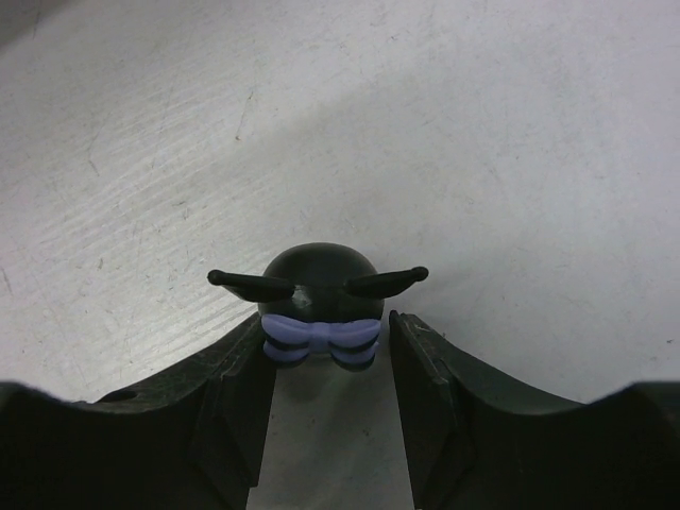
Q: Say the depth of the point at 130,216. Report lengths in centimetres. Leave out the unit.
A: 16.1
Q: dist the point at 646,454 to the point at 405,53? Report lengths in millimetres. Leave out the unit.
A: 170
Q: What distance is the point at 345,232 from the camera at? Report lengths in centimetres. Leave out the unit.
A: 15.8
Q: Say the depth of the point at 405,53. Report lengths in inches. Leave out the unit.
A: 6.8
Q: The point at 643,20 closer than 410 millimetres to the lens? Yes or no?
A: Yes
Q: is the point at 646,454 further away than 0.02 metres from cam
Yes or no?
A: Yes
